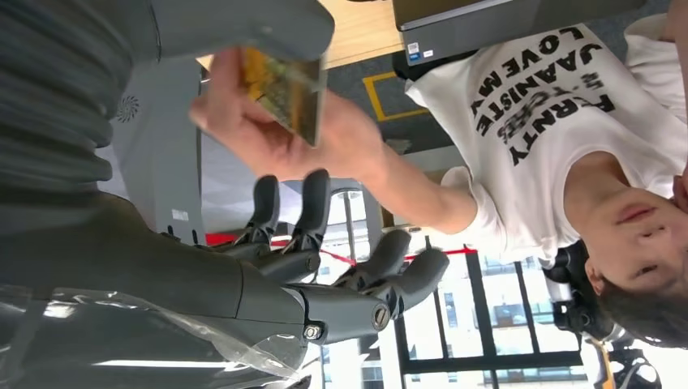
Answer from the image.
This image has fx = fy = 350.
- greater camera distance (the spot at pixel <457, 306>, the spot at pixel <604, 335>): the spot at pixel <457, 306>
- line length the spot at pixel <389, 93> to the spot at pixel <604, 335>: 1.7 metres
- depth to the spot at pixel <434, 333>: 4.2 metres
- estimated 3D distance, the spot at pixel <526, 374> to the spot at pixel <597, 352>: 2.8 metres
- straight-line distance the spot at pixel <525, 325> to the spot at pixel <457, 306>: 0.7 metres
- depth of the spot at pixel <525, 325>: 3.9 metres
